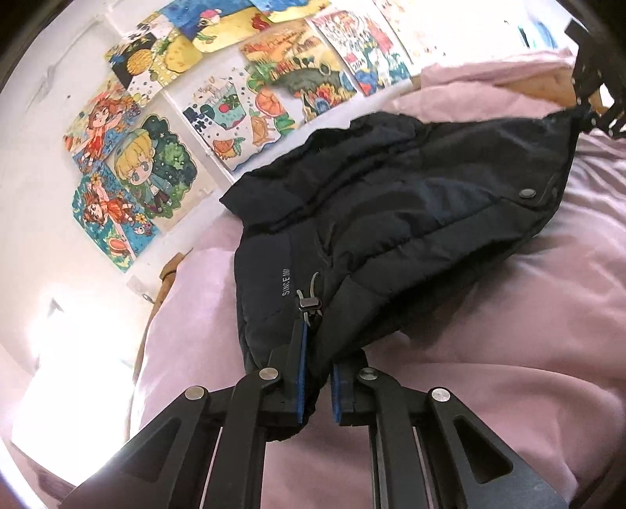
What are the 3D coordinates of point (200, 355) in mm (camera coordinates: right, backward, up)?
(-96, -175, -78)

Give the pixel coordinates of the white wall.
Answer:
(47, 219)

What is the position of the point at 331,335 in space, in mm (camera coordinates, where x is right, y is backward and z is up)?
(7, -96, -30)

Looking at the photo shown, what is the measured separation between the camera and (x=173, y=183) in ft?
2.069

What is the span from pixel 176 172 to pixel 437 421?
2.643 ft

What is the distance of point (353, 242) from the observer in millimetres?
130

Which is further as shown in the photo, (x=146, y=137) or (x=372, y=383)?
(x=146, y=137)

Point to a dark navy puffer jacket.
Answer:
(391, 203)

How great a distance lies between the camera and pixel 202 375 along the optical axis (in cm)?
15.6

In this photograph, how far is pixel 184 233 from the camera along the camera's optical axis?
706mm

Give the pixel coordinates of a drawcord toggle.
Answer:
[308, 302]

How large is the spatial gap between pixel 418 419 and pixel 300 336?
5.8 cm

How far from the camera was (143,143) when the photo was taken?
1.789ft

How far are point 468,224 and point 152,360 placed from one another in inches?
11.63

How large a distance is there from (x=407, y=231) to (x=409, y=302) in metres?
0.037

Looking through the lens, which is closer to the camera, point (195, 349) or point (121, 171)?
point (195, 349)

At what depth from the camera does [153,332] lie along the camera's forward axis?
0.803 ft

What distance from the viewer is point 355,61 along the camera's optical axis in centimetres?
62.0

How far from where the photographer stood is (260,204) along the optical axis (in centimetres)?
43.9

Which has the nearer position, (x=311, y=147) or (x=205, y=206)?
(x=311, y=147)
